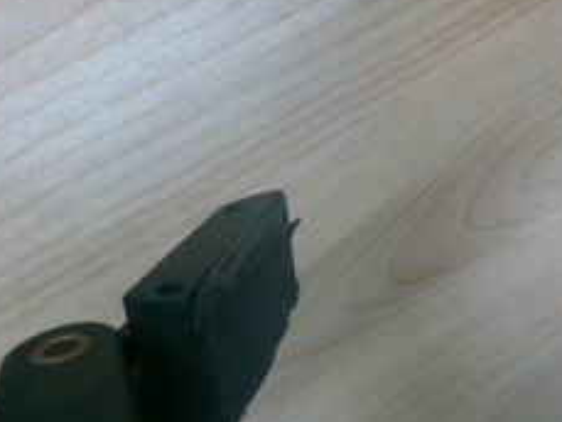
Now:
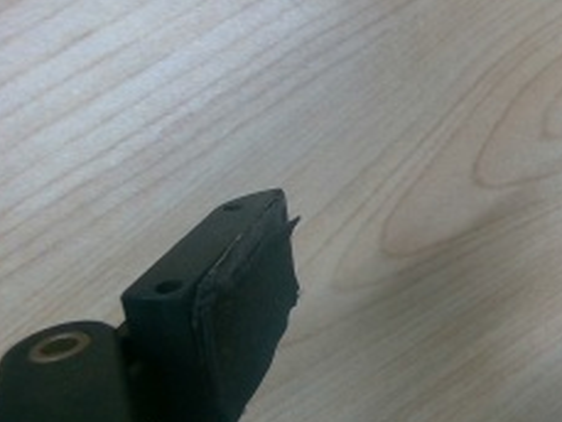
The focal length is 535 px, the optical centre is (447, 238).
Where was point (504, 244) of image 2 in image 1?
[489, 275]
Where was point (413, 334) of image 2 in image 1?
[412, 348]
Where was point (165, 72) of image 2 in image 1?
[212, 121]
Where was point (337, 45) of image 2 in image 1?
[359, 106]
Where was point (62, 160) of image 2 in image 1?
[118, 192]
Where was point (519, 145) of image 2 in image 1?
[504, 195]
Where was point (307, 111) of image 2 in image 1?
[332, 160]
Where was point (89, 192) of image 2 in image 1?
[141, 221]
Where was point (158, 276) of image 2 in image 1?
on the gripper
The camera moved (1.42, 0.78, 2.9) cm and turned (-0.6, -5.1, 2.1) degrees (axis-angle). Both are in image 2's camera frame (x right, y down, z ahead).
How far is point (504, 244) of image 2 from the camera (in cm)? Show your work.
In image 1: (489, 275)
Lens distortion: small
Without the rotation = (489, 275) rotated by (0.6, 5.1, -2.1) degrees = (539, 267)
Disparity in x = 539 - 504 = 35 px
Pixels from centre = 539 - 447 = 92 px
Depth = (focal length × move right - pixels from centre × move ahead) / disparity = (535 × 1.42 - 92 × 2.9) / 35 = (759.7 - 266.8) / 35 = 492.9 / 35 = 14.1 cm
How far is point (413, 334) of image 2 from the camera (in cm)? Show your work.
In image 1: (412, 348)
Lens distortion: small
Without the rotation = (412, 348) rotated by (0.6, 5.1, -2.1) degrees = (464, 342)
Disparity in x = 464 - 413 = 51 px
Pixels from centre = 464 - 447 = 17 px
Depth = (focal length × move right - pixels from centre × move ahead) / disparity = (535 × 1.42 - 17 × 2.9) / 51 = (759.7 - 49.3) / 51 = 710.4 / 51 = 13.9 cm
